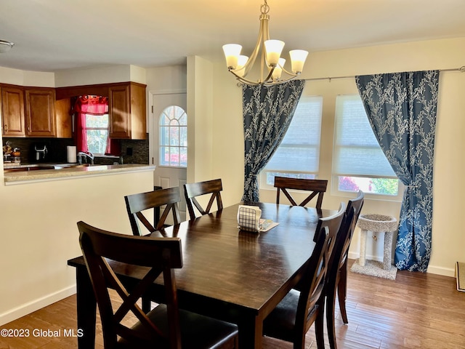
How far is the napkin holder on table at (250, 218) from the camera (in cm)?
204.7
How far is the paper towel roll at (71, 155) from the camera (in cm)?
553.5
